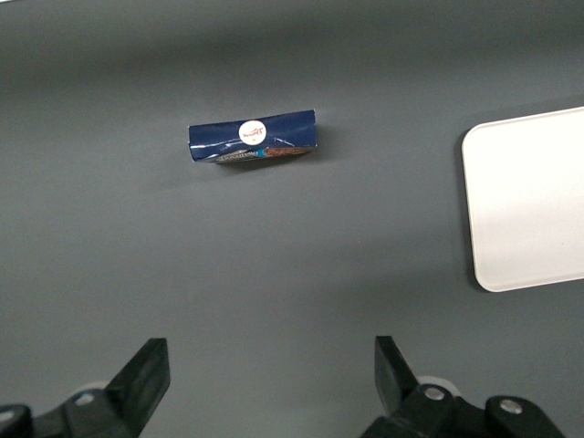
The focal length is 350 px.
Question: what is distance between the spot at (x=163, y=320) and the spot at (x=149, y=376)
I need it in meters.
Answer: 0.394

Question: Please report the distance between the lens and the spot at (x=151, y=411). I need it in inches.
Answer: 5.2

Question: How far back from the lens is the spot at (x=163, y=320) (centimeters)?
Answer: 49.4

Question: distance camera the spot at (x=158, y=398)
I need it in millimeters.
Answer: 138

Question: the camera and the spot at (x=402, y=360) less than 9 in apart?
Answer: yep

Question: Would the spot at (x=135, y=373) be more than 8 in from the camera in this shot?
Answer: nope

